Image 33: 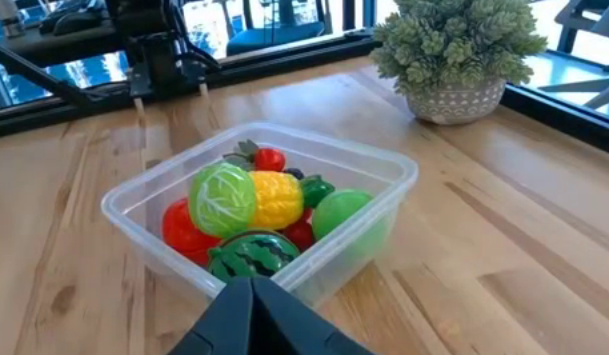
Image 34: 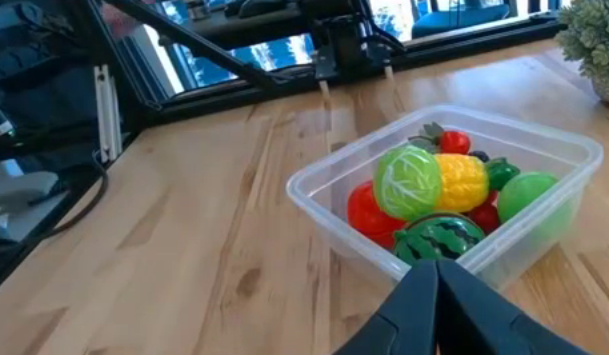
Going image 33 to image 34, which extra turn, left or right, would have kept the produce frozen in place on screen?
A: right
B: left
A
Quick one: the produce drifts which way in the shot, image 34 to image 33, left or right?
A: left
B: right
A
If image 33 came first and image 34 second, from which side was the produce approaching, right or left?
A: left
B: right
A
